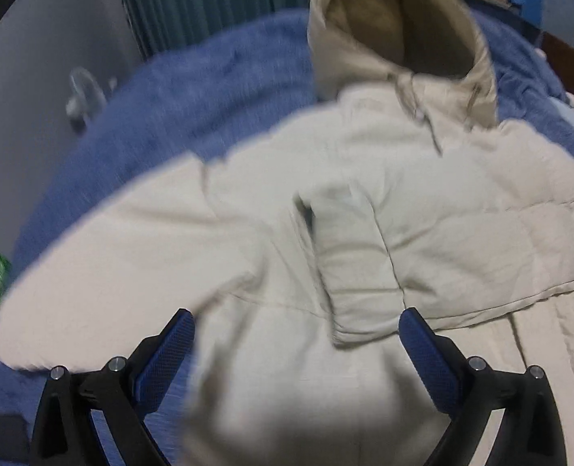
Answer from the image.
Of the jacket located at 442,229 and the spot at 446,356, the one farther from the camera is the jacket located at 442,229.
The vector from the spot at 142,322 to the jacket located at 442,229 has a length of 220 mm.
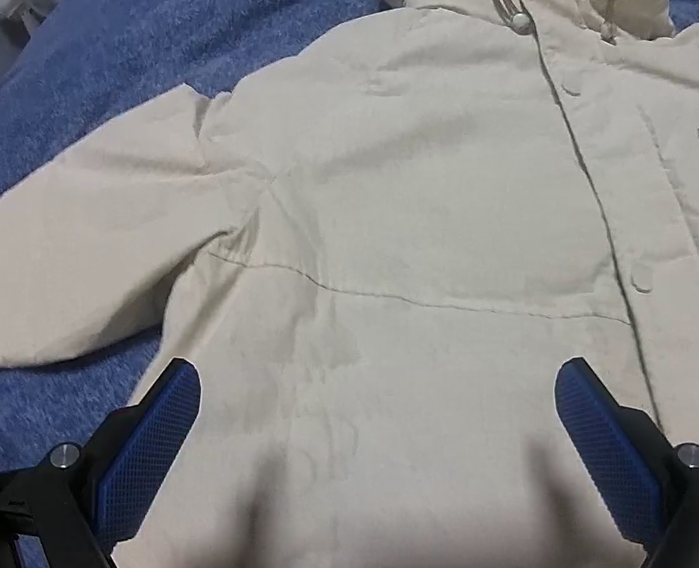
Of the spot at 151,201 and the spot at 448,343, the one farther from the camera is the spot at 151,201.
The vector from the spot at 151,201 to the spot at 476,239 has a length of 191 mm.
